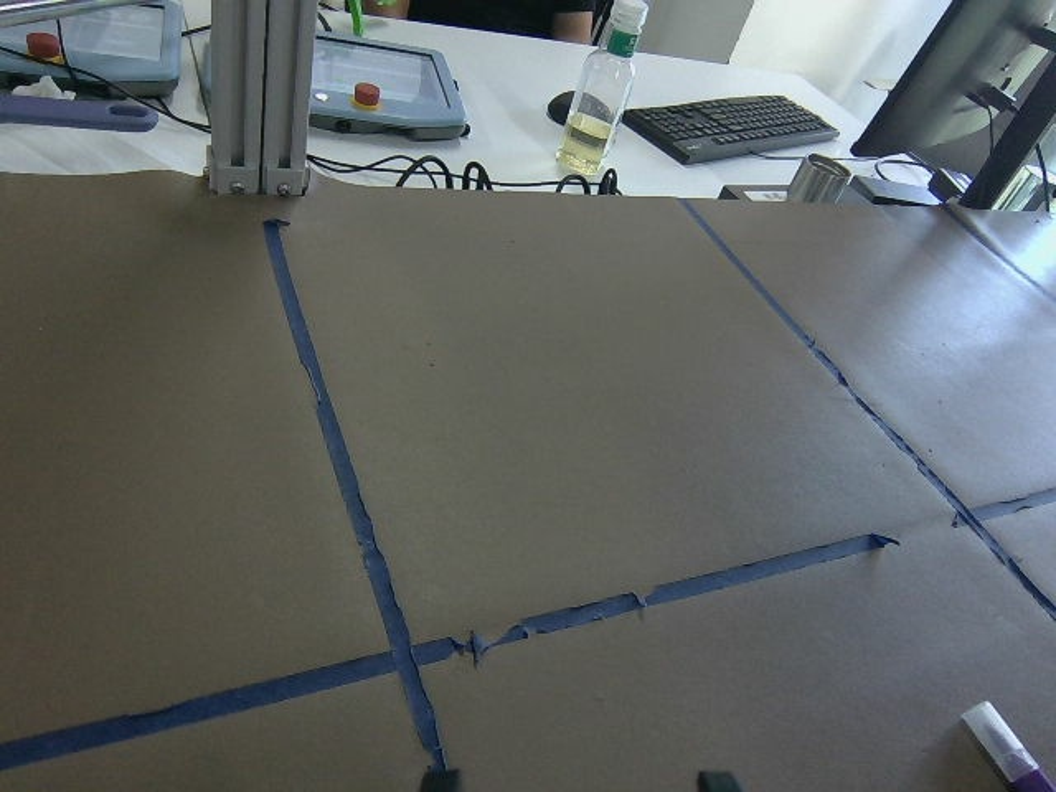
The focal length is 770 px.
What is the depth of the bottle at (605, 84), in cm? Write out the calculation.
True size ~ 5.9 cm
Endpoints: (582, 77), (629, 92)
Size in the image = sqrt((629 - 582)**2 + (92 - 77)**2) = 49 px
Distance from the camera = focal length * true size / size in the image = 770 * 5.9 / 49 = 92.7 cm
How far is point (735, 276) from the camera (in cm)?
67.6
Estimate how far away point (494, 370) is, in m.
0.499
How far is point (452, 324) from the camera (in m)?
0.523
